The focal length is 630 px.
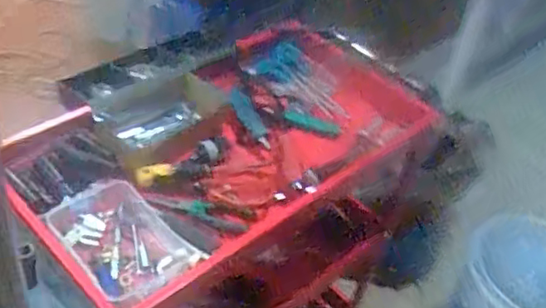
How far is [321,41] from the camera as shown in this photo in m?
1.212

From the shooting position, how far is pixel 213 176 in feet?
3.123

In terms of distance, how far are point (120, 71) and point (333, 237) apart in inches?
18.12

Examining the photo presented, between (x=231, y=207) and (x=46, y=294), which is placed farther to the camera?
(x=231, y=207)

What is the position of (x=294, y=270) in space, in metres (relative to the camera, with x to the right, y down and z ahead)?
(0.038, 0.202, 1.085)

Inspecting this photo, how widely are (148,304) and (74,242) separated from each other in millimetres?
174

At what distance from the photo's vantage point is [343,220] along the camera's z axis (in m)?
1.090

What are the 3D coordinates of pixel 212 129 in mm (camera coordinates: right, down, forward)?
(-93, -37, 963)

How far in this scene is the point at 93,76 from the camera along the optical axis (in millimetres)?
1051

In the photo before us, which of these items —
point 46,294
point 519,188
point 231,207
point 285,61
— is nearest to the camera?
point 46,294

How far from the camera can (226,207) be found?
91.1cm

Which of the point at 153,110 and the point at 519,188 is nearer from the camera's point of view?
the point at 153,110

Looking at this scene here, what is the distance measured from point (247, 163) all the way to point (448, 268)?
0.829 meters

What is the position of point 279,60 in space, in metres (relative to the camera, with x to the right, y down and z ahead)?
(0.012, -0.177, 1.187)

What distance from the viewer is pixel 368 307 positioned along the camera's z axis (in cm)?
158.7

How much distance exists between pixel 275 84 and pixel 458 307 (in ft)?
2.612

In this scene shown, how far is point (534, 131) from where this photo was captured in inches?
83.11

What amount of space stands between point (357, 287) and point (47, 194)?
2.697 feet

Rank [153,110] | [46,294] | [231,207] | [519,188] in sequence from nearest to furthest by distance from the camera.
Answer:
1. [46,294]
2. [231,207]
3. [153,110]
4. [519,188]

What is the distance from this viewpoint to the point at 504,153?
2.093 metres

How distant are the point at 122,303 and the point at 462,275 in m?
1.081

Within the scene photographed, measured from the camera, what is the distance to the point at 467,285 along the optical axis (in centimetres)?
155.5

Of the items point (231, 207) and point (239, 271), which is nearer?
point (231, 207)
